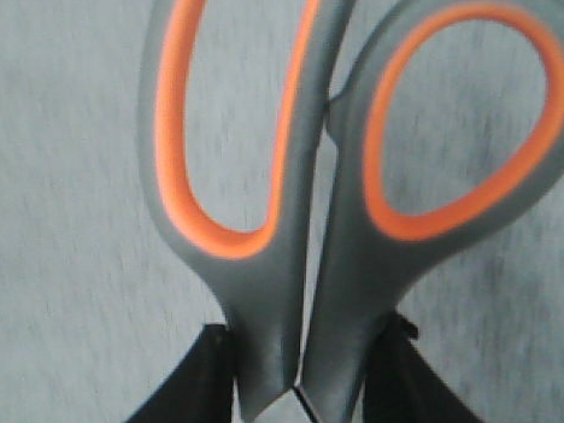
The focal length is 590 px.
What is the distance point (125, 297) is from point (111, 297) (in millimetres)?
12

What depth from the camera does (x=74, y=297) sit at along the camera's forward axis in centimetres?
37.2

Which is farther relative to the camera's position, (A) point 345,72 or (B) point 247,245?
(A) point 345,72

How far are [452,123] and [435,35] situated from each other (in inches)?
1.57

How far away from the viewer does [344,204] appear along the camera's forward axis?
0.103 m

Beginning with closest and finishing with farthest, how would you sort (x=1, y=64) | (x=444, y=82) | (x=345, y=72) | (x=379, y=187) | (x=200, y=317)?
(x=379, y=187)
(x=444, y=82)
(x=345, y=72)
(x=200, y=317)
(x=1, y=64)

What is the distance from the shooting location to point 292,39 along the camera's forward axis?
29.5cm

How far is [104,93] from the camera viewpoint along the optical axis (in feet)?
1.192

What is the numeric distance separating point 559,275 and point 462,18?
159 mm

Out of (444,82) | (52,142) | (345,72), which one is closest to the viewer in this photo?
(444,82)

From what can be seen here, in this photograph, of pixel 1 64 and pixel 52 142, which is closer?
pixel 52 142

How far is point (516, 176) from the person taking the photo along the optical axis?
111 millimetres

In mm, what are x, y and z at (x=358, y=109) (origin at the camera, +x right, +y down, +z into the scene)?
(13, -18, 102)

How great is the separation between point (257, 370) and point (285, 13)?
0.743ft

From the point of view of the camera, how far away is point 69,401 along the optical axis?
0.371 m

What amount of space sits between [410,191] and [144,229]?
0.524 ft

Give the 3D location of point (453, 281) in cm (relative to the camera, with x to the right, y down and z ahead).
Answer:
(7.3, 3.0, 25.0)

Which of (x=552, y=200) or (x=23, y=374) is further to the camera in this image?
(x=23, y=374)

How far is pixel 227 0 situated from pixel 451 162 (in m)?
0.151

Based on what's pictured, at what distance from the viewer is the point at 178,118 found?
0.347ft

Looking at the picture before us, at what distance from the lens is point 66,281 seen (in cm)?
37.6

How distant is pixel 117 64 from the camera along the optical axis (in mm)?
358

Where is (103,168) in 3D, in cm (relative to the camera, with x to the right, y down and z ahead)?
(-10.7, -2.6, 36.2)
